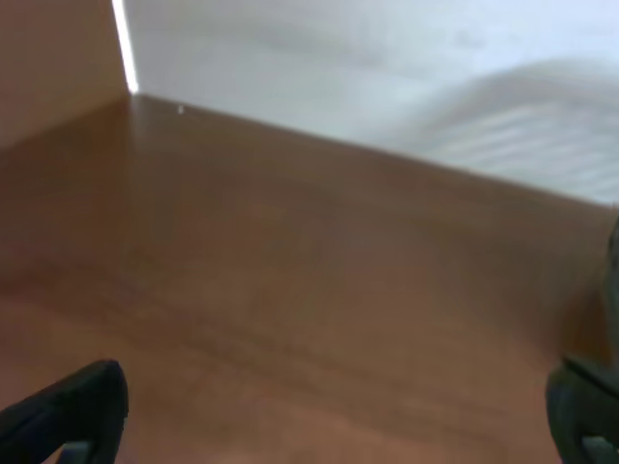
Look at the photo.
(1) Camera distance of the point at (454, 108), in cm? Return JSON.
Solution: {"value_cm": 55.5}
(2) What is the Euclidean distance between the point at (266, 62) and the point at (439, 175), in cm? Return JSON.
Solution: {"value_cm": 30.2}
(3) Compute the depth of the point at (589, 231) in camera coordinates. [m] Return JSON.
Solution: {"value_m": 0.489}
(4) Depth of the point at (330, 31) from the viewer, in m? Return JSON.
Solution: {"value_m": 0.563}
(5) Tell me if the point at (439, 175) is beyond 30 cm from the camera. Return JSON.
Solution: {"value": true}
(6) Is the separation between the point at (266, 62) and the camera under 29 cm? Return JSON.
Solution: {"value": false}
